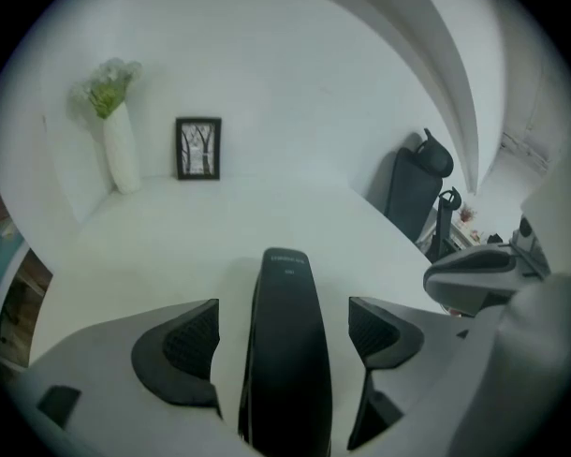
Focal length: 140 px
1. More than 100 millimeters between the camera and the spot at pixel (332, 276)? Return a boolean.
true
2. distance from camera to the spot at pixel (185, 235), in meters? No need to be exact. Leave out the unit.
0.19
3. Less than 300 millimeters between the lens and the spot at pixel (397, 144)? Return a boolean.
false
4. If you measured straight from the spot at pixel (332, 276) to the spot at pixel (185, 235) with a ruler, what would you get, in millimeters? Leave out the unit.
235
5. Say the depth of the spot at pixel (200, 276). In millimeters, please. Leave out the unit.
155
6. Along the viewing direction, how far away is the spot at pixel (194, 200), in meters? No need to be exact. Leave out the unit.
0.26
